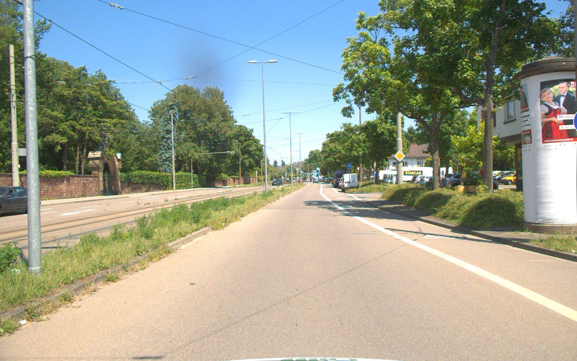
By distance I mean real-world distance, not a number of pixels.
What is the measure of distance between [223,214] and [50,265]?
9.46 meters

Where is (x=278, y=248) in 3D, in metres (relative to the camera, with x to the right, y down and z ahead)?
(-0.32, 1.48, 10.61)

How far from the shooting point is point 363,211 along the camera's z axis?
21.1m

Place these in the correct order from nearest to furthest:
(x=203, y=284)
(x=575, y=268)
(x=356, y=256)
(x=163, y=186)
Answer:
(x=203, y=284)
(x=575, y=268)
(x=356, y=256)
(x=163, y=186)

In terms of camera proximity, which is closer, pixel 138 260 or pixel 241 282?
pixel 241 282

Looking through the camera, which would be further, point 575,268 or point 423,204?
point 423,204

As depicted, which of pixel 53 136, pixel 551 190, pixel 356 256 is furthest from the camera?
pixel 53 136

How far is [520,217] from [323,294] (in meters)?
9.45

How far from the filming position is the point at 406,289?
679 cm

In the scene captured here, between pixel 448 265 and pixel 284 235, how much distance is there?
17.2 ft

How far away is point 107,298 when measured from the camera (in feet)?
20.5

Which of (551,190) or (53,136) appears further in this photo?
(53,136)

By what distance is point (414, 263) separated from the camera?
890 centimetres

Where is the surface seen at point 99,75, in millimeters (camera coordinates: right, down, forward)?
(-22172, -11059, 55471)

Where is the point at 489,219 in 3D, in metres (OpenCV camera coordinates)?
(5.46, 1.10, 13.50)

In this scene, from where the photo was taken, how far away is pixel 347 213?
20297 millimetres

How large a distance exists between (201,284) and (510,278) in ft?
15.4

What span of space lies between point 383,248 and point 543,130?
5.03 m

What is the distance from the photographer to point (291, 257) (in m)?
9.44

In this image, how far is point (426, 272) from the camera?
7.91 metres

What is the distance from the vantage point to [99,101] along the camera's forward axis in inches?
1861

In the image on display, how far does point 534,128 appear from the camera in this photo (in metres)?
12.1

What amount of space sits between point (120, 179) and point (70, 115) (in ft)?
26.2
